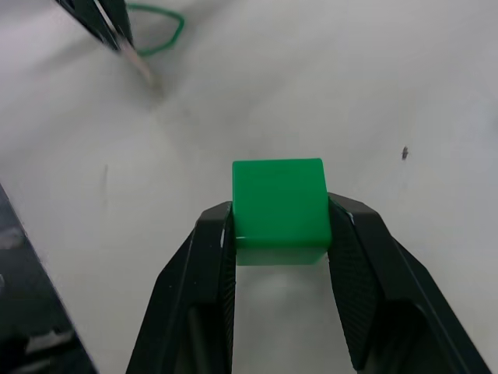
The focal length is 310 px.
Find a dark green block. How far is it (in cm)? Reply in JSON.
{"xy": [279, 209], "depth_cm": 8.7}
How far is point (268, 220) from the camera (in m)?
0.086
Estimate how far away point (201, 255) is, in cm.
6.7
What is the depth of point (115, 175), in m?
0.157
